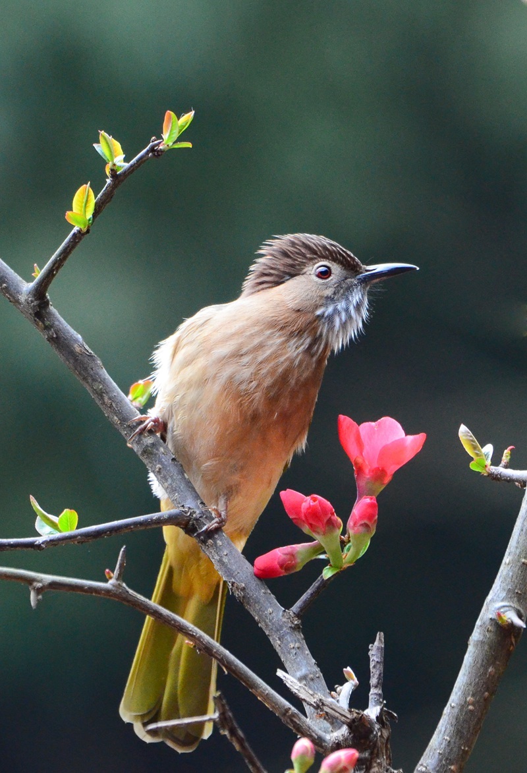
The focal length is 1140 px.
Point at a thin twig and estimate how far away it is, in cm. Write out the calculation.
Location: (78, 233)
Endpoints: (28, 300), (154, 139)
Size in the image = √((154 - 28)² + (300 - 139)²) = 204 px
True size ≈ 6.6 cm
Depth = focal length × true size / size in the image = 1140 × 6.6 / 204 = 36.9 cm
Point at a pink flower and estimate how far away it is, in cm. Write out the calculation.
Location: (376, 451)
Endpoints: (350, 458), (425, 437)
Size in the image = √((425 - 350)² + (458 - 437)²) = 78 px
True size ≈ 2.6 cm
Depth = focal length × true size / size in the image = 1140 × 2.6 / 78 = 38.0 cm
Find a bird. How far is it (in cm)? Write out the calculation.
Location: (236, 442)
Endpoints: (143, 736), (305, 233)
Size in the image = √((305 - 143)² + (736 - 233)²) = 528 px
True size ≈ 21.8 cm
Depth = focal length × true size / size in the image = 1140 × 21.8 / 528 = 47.1 cm
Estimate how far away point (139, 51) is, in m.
0.608
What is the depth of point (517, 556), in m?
0.356
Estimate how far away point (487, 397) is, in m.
0.604
